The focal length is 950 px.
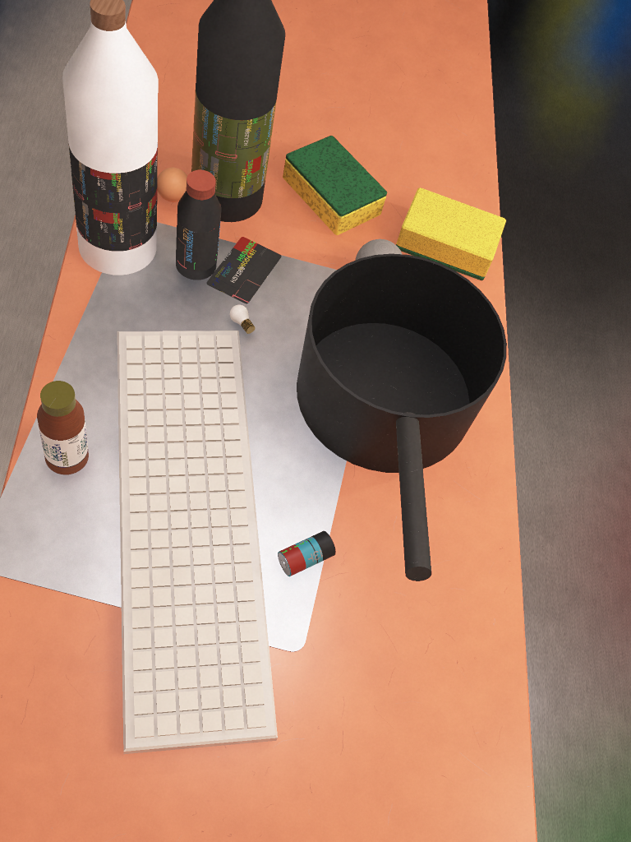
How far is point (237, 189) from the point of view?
3.581ft

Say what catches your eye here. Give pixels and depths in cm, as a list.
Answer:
- bulb [241,318]: 104.2 cm
- card [244,270]: 109.8 cm

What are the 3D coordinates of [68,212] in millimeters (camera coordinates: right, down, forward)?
(-529, -446, 2037)

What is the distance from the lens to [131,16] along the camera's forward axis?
4.284ft

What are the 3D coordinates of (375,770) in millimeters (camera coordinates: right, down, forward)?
(52, 305, 829)

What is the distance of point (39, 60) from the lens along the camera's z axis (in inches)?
89.31

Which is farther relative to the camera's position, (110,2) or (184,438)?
(184,438)

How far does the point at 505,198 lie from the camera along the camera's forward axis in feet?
7.404

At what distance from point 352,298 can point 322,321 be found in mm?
42

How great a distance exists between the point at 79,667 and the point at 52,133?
1.619m

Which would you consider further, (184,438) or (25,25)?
(25,25)

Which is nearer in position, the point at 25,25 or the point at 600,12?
the point at 25,25

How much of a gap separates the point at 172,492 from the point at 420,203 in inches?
18.81

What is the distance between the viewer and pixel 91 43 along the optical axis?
84.6cm

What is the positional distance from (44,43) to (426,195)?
5.032ft

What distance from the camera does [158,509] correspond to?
0.908 metres

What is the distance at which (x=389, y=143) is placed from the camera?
4.095 feet

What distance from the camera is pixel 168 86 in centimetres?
124.3
